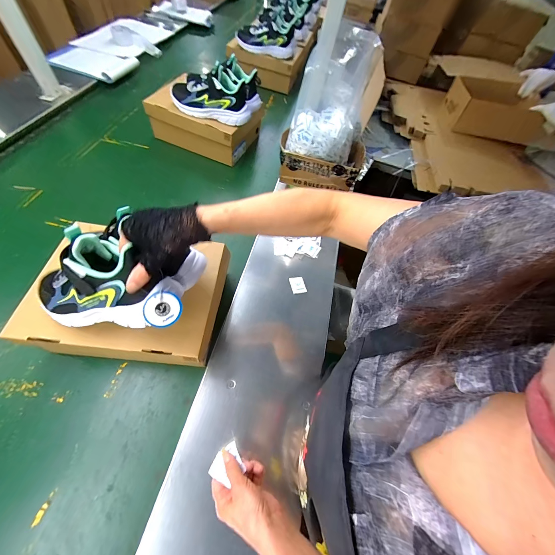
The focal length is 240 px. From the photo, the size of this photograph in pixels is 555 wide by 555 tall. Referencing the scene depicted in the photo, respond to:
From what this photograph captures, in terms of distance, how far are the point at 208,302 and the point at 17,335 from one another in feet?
0.969

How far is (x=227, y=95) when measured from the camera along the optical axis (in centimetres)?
72.6

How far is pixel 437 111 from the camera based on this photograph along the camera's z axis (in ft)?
3.549

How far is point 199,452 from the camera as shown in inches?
17.01

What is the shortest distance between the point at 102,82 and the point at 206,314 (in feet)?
3.755

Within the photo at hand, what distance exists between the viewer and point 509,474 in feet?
0.424

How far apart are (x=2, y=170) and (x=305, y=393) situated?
3.538ft

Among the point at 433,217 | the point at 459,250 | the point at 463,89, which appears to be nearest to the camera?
the point at 459,250

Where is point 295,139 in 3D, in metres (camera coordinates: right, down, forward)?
(0.049, -0.378, 0.666)

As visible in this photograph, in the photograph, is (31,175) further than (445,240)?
Yes

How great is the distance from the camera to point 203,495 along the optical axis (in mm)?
399

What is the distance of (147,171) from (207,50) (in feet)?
4.089

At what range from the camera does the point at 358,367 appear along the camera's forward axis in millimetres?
245

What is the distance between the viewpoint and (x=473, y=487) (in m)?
0.137

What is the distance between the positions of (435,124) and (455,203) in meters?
1.159

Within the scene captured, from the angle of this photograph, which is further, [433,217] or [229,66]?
[229,66]

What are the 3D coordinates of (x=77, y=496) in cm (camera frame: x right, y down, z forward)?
(-32.4, 35.4, 39.4)

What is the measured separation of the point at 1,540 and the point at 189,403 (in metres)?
0.297

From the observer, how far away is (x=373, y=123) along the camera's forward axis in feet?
3.866

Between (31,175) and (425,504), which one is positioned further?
(31,175)

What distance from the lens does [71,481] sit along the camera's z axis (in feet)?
1.315

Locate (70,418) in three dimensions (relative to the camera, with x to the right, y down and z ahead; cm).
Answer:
(-37.3, 25.3, 43.9)

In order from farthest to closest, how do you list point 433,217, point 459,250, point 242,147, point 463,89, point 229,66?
1. point 463,89
2. point 242,147
3. point 229,66
4. point 433,217
5. point 459,250
